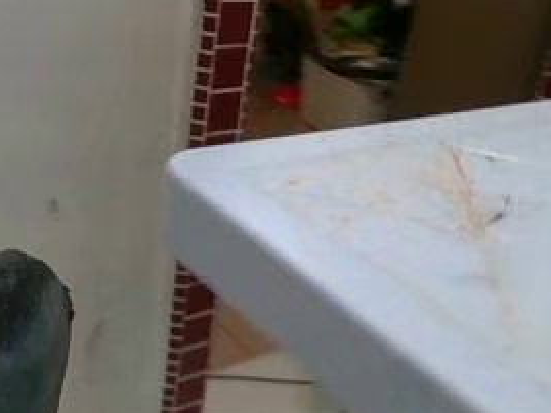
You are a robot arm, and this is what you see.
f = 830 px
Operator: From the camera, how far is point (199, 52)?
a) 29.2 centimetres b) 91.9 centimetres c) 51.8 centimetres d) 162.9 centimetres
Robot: b)
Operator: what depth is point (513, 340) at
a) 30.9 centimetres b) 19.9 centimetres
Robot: a)
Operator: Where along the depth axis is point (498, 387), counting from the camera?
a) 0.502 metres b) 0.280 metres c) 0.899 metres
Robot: b)
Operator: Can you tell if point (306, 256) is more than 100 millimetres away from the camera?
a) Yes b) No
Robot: a)
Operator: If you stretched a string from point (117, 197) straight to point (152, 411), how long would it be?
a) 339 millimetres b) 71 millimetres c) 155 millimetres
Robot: a)
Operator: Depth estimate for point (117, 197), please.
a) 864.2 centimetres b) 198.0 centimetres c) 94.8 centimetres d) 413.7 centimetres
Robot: c)
